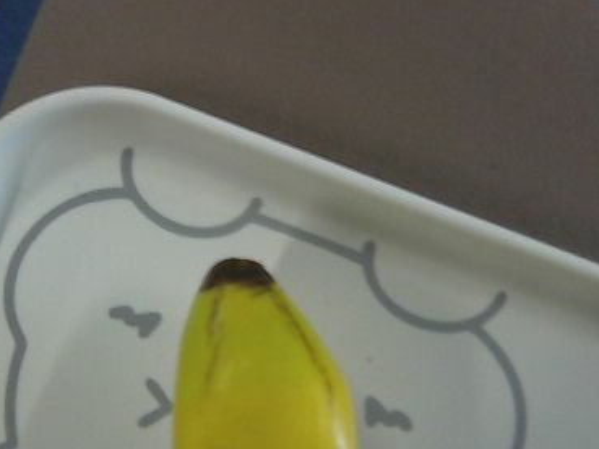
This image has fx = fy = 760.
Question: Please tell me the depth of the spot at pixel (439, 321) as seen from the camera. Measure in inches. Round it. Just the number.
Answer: 6

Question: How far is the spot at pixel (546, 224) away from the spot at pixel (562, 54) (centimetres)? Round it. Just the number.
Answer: 4

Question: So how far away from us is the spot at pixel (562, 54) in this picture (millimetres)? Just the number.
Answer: 169

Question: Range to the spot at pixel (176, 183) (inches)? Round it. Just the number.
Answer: 6

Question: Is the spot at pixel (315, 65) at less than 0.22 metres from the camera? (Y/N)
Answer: Y

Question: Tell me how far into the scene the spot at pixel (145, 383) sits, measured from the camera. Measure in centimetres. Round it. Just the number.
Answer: 16

